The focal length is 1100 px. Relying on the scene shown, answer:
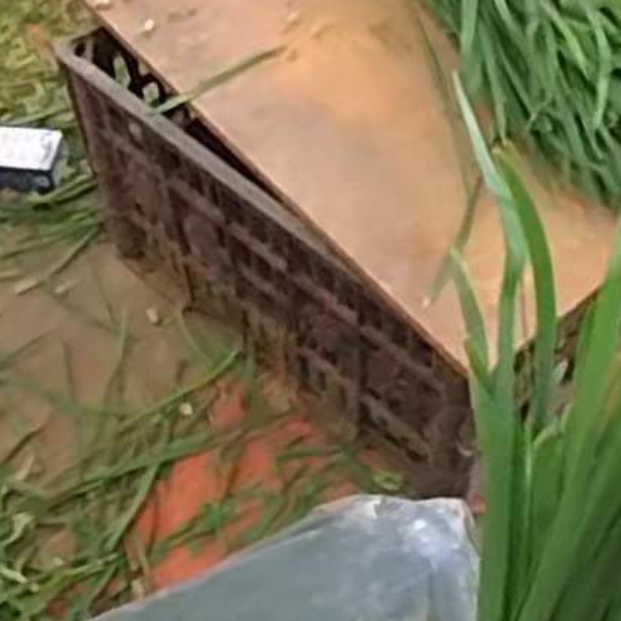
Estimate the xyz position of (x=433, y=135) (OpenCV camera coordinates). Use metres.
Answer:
(0.093, -0.132, 0.834)

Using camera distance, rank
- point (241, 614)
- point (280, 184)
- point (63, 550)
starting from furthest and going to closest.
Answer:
point (63, 550) > point (280, 184) > point (241, 614)

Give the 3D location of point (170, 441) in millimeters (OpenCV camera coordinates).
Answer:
(-129, 121, 1012)

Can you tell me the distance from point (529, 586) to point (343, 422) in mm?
696

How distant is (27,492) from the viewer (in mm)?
999

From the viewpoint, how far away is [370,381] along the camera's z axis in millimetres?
943

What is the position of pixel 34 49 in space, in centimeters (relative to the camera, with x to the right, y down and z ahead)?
(-33.0, -31.2, 132.6)

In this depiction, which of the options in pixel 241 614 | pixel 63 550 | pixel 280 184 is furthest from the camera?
pixel 63 550

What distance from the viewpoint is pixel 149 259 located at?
1141mm

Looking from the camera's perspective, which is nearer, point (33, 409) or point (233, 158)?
point (233, 158)

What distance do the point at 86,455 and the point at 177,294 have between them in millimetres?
194

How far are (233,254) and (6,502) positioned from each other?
30.5 centimetres

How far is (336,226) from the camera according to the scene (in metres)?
0.806

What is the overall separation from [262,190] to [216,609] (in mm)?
385

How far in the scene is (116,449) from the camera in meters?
1.014

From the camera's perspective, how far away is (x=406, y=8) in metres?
0.938

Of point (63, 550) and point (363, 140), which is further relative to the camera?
point (63, 550)

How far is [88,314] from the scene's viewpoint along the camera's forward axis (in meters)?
1.125

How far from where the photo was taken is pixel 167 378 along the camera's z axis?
3.559ft

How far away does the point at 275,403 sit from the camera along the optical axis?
1.037 meters

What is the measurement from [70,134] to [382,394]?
0.531 metres

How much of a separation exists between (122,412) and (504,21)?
1.694 ft
